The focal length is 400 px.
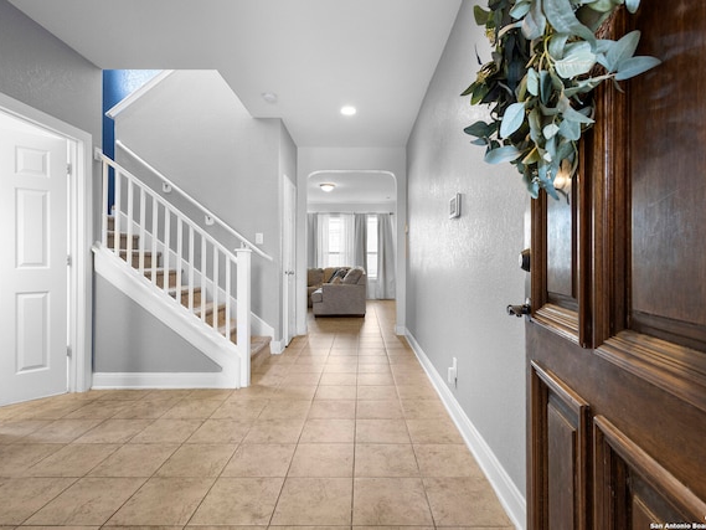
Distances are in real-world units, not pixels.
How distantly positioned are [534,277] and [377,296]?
383 inches

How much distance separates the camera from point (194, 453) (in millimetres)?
2039

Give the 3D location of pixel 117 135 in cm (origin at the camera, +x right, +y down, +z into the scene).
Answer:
(-251, -137, 431)

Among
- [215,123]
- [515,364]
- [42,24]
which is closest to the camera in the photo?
[515,364]

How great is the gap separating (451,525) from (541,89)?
1.51m

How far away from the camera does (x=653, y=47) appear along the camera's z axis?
52 cm

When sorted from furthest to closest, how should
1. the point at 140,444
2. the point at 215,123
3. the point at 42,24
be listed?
the point at 215,123 > the point at 42,24 > the point at 140,444

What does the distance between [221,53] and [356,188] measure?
18.4 feet

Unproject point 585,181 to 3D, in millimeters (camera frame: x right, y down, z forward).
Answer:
(381, -137, 653)

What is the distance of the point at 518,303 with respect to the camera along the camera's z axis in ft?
4.81

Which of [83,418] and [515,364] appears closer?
[515,364]

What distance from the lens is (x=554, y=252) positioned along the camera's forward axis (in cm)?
80

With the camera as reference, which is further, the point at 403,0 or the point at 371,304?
the point at 371,304

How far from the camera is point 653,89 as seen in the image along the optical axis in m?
0.52

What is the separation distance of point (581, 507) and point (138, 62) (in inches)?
143

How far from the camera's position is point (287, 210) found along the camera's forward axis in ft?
15.4

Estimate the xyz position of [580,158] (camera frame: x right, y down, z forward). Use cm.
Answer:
(38, -18, 67)

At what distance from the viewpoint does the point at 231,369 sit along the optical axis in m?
3.11

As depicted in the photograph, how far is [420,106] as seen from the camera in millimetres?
3812

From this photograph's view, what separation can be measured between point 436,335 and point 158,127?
3552 mm

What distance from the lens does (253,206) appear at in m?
4.25

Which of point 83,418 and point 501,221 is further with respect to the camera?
point 83,418

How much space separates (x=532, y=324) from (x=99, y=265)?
10.3ft
